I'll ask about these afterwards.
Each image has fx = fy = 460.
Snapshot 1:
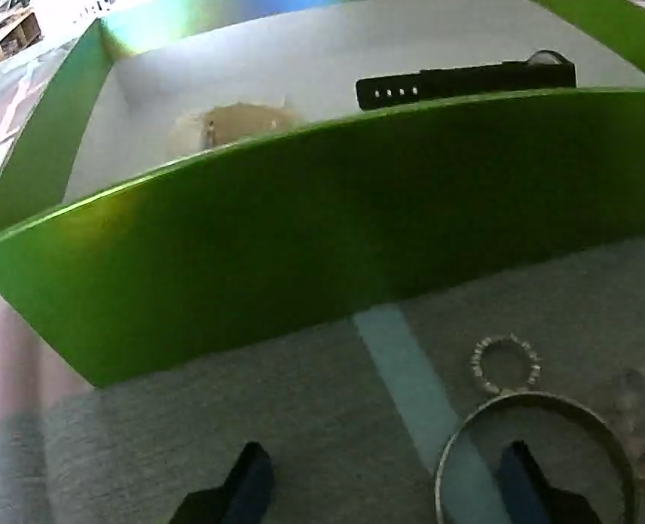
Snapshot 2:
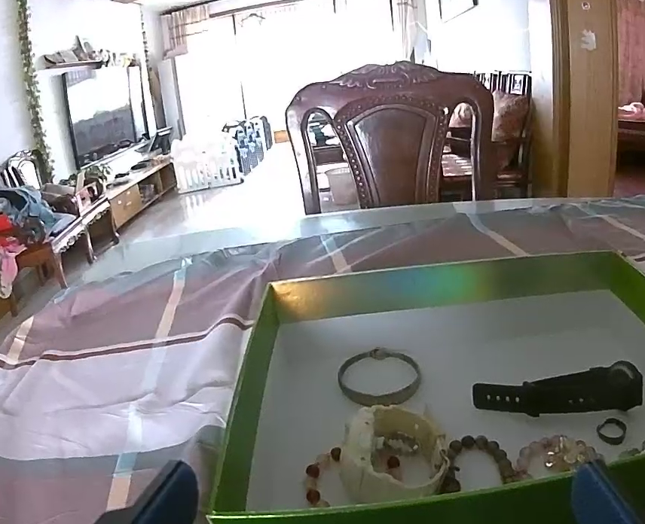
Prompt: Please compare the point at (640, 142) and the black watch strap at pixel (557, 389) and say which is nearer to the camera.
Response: black watch strap at pixel (557, 389)

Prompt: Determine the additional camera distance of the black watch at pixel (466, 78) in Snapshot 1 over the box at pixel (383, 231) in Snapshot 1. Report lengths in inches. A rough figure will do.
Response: 3

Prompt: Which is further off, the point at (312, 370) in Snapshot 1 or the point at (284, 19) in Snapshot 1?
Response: point at (284, 19) in Snapshot 1

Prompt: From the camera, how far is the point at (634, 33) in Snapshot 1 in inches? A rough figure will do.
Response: 7

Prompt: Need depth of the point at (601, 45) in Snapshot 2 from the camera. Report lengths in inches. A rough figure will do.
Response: 69

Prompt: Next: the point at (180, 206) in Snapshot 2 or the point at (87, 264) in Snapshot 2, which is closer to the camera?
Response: point at (87, 264) in Snapshot 2

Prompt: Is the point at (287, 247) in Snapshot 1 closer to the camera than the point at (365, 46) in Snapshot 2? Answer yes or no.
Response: yes

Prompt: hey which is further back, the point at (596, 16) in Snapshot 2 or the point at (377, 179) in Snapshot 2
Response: point at (596, 16) in Snapshot 2

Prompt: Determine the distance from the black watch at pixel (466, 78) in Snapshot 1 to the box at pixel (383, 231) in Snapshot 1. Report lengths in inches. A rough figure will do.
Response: 5

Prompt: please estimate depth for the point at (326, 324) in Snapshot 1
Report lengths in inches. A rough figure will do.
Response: 6

